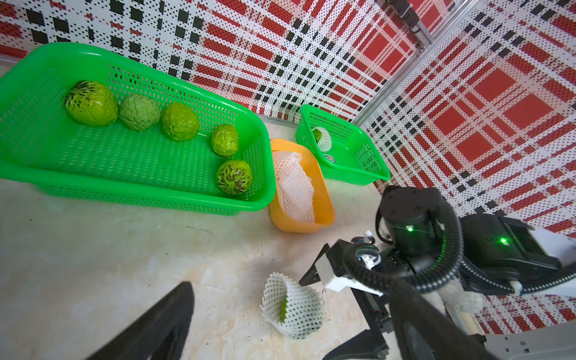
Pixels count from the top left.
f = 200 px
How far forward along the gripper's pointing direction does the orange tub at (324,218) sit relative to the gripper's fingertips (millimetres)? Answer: Approx. 352mm.
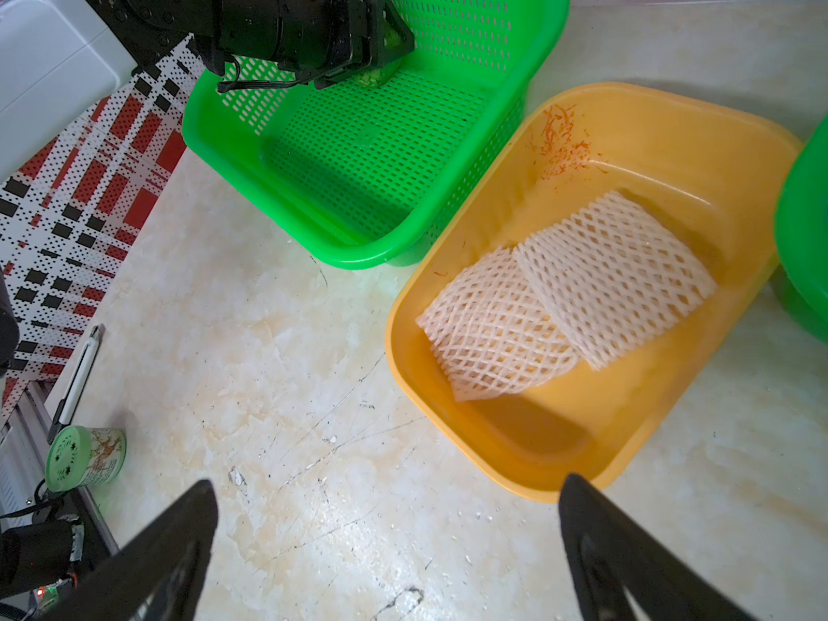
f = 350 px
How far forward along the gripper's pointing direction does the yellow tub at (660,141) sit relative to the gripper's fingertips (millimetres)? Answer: Approx. 201mm.
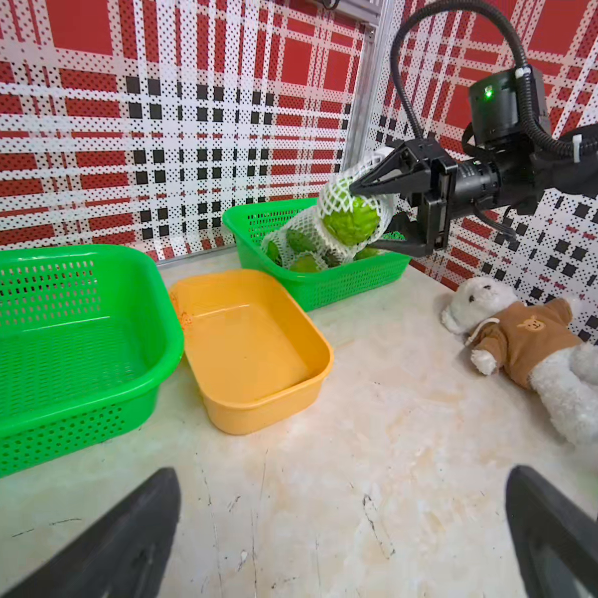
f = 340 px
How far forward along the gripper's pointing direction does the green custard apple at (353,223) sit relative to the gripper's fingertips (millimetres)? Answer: Approx. 296mm.
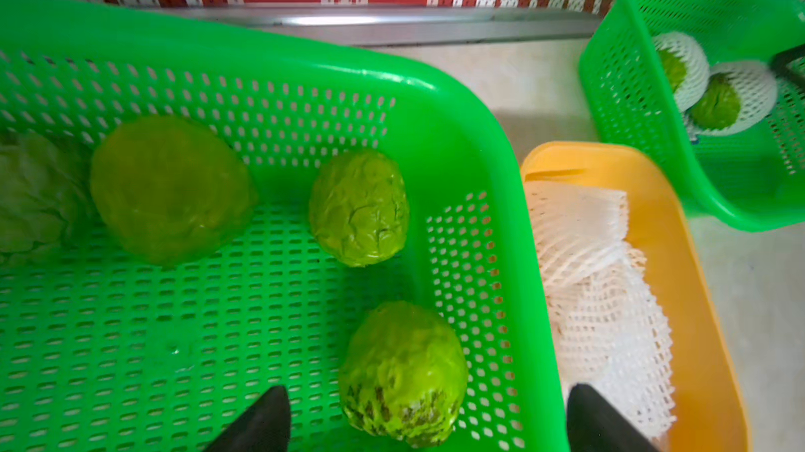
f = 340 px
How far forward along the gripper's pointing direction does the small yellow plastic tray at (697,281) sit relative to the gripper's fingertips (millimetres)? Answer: Approx. 156mm.
